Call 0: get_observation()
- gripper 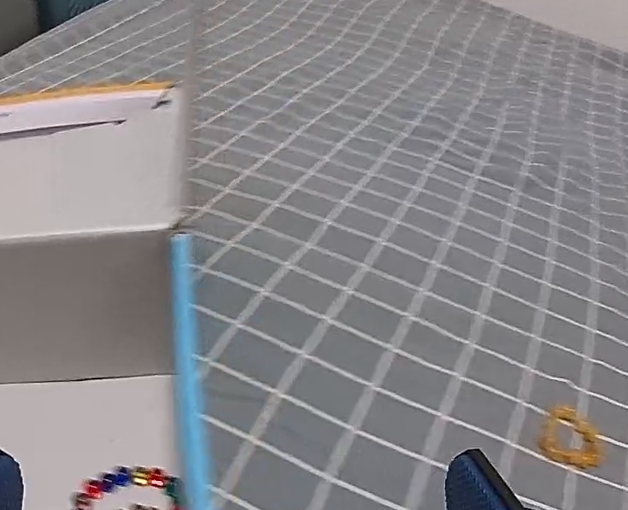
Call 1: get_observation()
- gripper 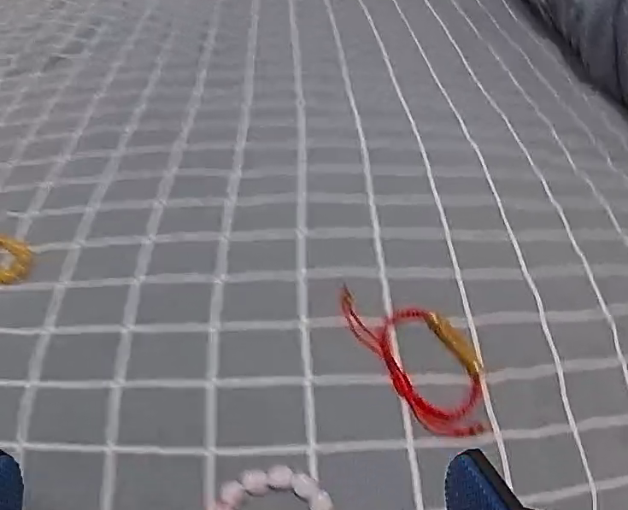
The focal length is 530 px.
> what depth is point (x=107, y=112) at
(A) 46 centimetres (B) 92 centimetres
(A) 46 centimetres
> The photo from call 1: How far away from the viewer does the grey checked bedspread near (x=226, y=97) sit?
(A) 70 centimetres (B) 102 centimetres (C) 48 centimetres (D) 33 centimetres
(C) 48 centimetres
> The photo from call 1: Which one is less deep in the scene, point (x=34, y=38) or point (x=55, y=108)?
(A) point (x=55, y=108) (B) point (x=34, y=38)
(A) point (x=55, y=108)
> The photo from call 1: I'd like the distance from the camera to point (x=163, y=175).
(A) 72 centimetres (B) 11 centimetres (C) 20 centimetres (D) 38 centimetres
(D) 38 centimetres
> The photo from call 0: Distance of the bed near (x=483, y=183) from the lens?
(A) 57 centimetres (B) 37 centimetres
(A) 57 centimetres
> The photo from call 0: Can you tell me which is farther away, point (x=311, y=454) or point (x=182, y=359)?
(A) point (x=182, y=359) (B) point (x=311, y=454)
(B) point (x=311, y=454)
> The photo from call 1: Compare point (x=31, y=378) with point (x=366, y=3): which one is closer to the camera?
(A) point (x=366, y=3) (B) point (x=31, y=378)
(B) point (x=31, y=378)
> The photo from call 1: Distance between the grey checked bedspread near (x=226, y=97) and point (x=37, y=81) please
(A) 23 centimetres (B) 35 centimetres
(A) 23 centimetres
